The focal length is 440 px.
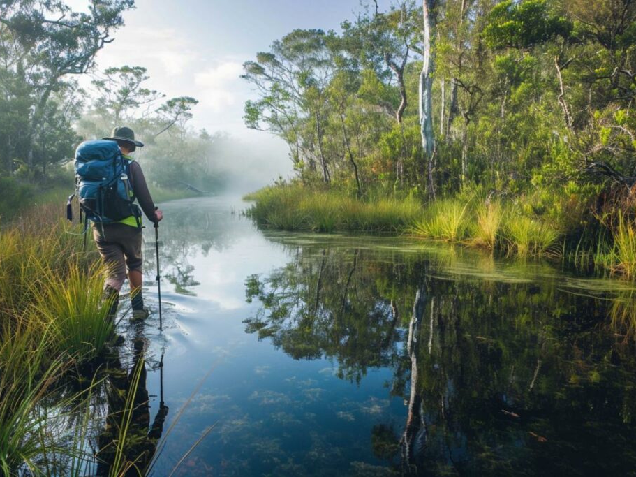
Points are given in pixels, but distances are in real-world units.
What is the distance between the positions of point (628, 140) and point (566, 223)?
1.55 meters

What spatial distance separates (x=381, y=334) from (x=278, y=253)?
4923 mm

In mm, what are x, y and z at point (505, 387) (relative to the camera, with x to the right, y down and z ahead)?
(1232, 977, 2904)

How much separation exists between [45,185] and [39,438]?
70.3ft

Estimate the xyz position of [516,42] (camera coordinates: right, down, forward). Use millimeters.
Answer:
(4566, -4509, 10205)

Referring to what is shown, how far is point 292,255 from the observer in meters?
8.23

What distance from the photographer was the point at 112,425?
234cm

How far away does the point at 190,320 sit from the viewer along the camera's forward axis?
14.7 ft

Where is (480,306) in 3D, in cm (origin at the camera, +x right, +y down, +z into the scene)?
(176, 73, 478)

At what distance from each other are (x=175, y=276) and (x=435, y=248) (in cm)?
497

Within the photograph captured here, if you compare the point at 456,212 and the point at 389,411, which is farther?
the point at 456,212

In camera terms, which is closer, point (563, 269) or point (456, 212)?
point (563, 269)

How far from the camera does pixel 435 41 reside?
12.1m

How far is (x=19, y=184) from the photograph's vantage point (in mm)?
15976

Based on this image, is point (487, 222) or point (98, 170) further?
point (487, 222)

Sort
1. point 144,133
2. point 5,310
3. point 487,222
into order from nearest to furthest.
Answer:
point 5,310 < point 487,222 < point 144,133

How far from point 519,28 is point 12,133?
19913 millimetres

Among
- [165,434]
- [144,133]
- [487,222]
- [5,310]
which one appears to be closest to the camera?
[165,434]

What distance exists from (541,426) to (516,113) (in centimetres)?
1050

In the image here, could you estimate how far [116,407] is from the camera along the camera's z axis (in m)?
2.57

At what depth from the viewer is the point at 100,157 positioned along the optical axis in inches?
148

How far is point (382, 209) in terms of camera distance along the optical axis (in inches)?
459

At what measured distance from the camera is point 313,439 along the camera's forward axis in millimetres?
2360
